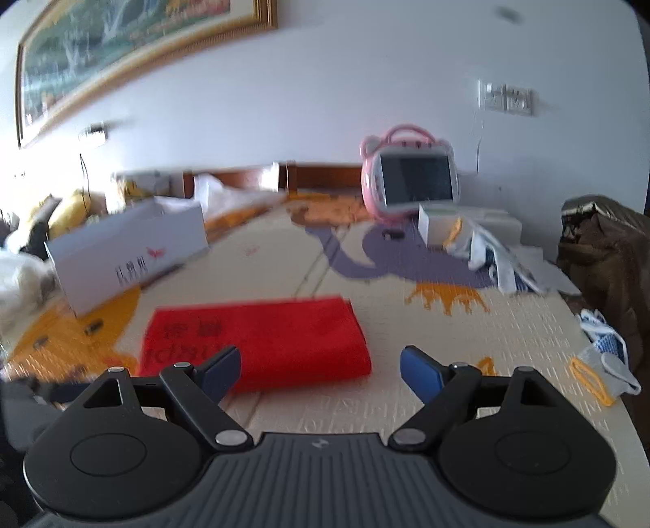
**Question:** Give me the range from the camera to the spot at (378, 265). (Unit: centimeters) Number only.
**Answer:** 46.4

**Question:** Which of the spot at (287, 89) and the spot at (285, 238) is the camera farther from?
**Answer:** spot at (287, 89)

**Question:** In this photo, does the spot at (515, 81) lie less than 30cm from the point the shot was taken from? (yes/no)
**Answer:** no

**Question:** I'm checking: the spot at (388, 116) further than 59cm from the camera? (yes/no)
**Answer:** yes

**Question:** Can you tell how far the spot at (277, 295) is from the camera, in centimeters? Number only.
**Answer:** 40.3

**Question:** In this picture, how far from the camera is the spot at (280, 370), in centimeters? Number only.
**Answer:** 24.2

